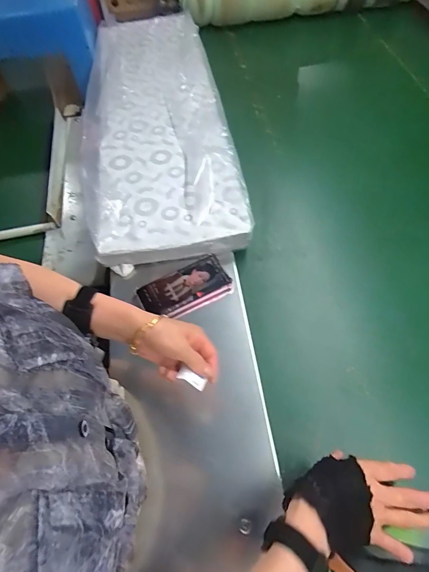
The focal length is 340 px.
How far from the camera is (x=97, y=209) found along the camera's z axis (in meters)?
0.654

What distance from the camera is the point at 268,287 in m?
0.691

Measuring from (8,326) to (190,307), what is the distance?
36.4cm

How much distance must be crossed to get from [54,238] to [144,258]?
0.294 m

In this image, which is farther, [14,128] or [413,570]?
[14,128]

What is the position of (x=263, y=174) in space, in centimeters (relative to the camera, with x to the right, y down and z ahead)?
(15.6, -35.6, 110.1)

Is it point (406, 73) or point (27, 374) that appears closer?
point (27, 374)

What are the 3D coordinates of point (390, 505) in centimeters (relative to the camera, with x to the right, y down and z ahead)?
(18.6, 23.3, 36.4)

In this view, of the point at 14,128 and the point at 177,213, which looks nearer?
the point at 177,213

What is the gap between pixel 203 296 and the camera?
23.59 inches

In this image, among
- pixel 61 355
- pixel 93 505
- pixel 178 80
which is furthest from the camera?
pixel 178 80

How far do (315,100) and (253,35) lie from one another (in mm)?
320

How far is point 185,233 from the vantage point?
0.643 m

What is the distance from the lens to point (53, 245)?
0.788 meters

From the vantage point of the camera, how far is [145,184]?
27.79 inches

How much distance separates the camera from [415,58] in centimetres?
105.7

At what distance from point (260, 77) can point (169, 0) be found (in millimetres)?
398

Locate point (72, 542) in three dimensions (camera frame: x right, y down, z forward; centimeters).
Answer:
(-8.3, 15.1, 20.3)

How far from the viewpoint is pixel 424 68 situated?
1047 millimetres

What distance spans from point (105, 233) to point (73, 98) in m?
0.677

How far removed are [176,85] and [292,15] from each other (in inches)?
25.54

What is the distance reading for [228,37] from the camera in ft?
3.720

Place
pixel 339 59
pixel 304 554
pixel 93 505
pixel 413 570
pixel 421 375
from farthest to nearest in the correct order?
pixel 339 59
pixel 421 375
pixel 413 570
pixel 304 554
pixel 93 505
